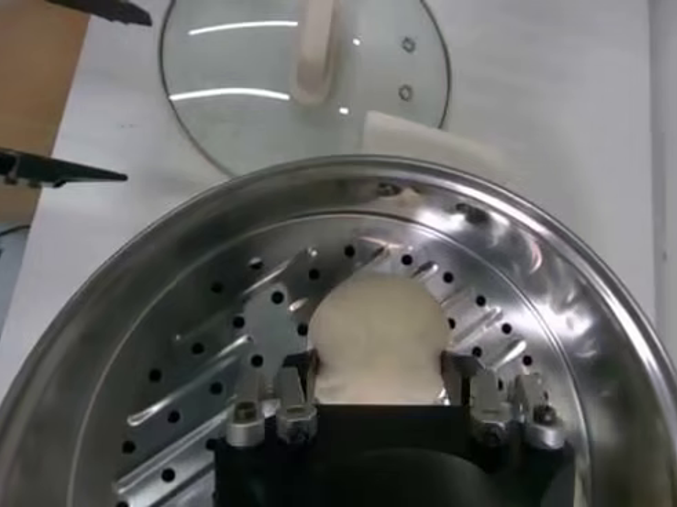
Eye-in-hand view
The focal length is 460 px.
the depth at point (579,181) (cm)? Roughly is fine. About 47 centimeters
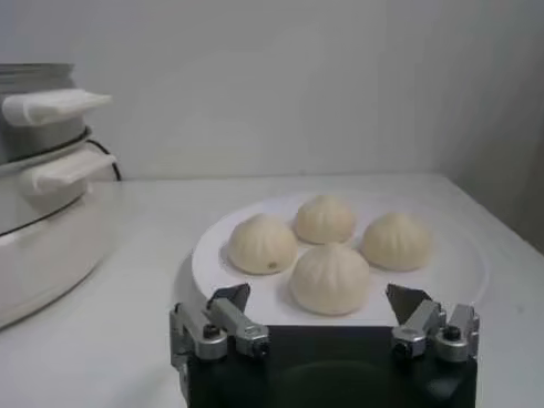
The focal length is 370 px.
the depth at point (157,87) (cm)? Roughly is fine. About 67 centimeters
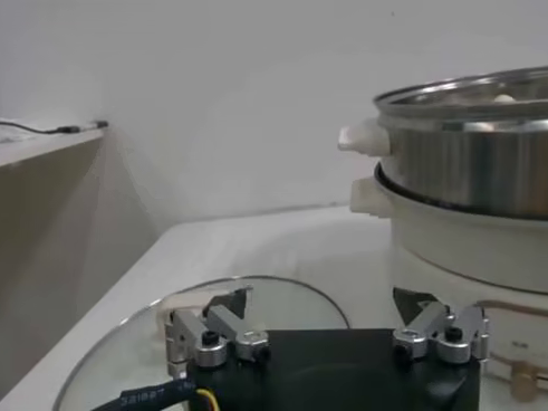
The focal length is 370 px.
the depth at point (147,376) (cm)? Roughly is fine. About 37 centimeters
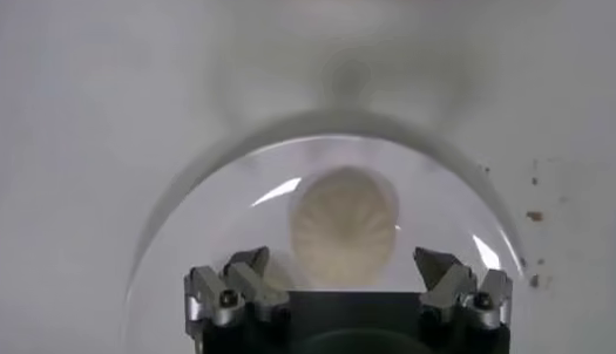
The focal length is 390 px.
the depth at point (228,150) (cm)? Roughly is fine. About 31 centimeters
